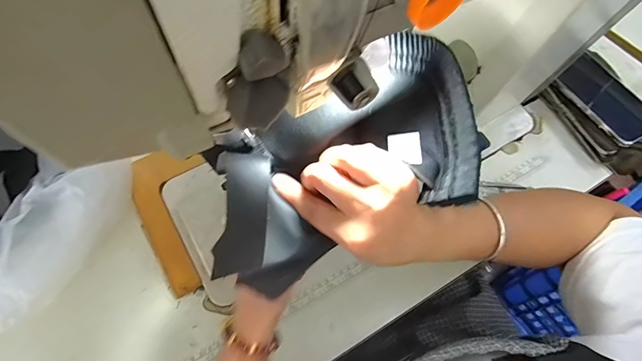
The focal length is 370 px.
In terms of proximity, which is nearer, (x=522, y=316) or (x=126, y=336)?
(x=126, y=336)

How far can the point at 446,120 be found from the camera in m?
0.32

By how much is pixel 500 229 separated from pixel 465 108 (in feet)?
0.38

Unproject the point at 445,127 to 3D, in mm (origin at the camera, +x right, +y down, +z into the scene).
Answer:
(108, -46, 319)

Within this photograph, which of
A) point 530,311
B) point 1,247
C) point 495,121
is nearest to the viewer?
point 1,247

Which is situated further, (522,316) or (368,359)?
(522,316)

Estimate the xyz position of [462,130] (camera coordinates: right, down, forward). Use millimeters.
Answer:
(118, -42, 309)

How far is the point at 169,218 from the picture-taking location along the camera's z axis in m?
0.46

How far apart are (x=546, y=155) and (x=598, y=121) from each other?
8.7 centimetres

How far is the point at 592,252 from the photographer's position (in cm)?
34.0

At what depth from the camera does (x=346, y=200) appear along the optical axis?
0.877ft

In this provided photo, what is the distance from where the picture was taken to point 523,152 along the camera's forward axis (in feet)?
1.73

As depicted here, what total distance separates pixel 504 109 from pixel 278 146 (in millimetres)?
437

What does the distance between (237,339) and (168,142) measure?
0.20 meters

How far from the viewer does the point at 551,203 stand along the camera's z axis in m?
0.38

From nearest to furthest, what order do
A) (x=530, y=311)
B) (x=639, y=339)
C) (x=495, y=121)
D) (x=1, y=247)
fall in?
(x=639, y=339) → (x=1, y=247) → (x=495, y=121) → (x=530, y=311)

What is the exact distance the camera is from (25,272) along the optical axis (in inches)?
15.17

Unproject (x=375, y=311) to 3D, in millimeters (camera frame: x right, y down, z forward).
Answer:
(63, 153, 427)

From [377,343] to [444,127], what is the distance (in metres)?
0.38

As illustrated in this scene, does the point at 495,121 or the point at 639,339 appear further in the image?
the point at 495,121

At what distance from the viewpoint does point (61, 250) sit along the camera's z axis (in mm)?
404

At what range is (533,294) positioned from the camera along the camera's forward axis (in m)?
0.79

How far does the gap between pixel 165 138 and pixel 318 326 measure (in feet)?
1.02
